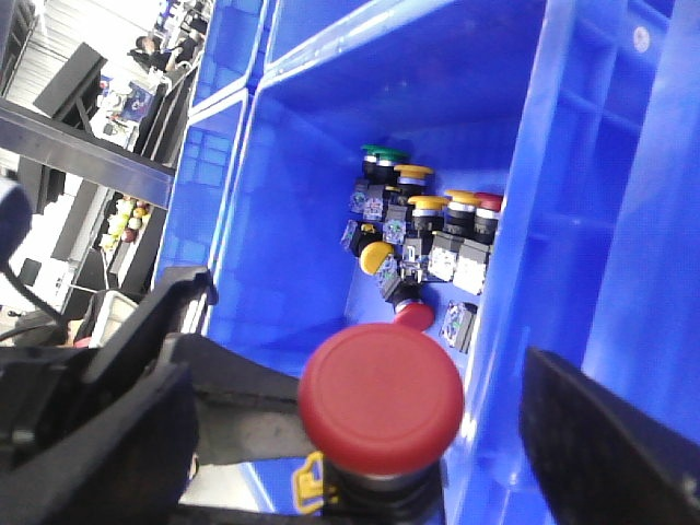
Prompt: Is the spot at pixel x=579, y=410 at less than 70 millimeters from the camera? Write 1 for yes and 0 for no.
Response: 0

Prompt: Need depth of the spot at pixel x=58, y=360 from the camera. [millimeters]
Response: 163 millimeters

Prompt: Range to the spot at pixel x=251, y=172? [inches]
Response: 22.5 inches

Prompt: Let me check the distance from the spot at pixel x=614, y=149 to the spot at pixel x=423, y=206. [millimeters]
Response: 260 millimeters

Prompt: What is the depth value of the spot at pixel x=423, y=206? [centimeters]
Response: 46.8 centimeters

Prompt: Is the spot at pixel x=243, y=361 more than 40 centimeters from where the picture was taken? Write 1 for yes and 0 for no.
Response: 0

